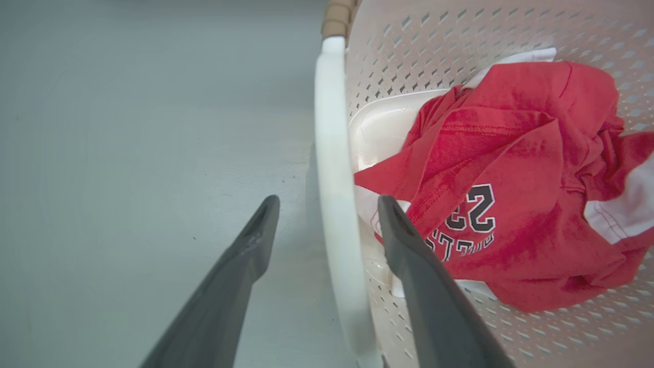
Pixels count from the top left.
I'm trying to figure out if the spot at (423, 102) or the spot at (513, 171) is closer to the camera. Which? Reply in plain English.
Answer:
Weighing the spot at (423, 102) against the spot at (513, 171) for camera distance, the nearer is the spot at (513, 171).
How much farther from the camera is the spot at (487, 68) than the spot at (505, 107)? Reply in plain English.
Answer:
The distance from the camera to the spot at (487, 68) minus the distance to the spot at (505, 107) comes out to 3.6 cm.
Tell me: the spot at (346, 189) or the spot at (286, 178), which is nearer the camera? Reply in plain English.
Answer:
Between the spot at (346, 189) and the spot at (286, 178), the one that comes first in depth is the spot at (346, 189).
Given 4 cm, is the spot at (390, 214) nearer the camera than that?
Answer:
no
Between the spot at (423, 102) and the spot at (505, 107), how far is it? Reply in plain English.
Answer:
From the spot at (505, 107) to the spot at (423, 102) it is 6.8 cm.
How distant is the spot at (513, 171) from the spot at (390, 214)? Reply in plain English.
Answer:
The distance of the spot at (390, 214) from the spot at (513, 171) is about 10.6 cm.
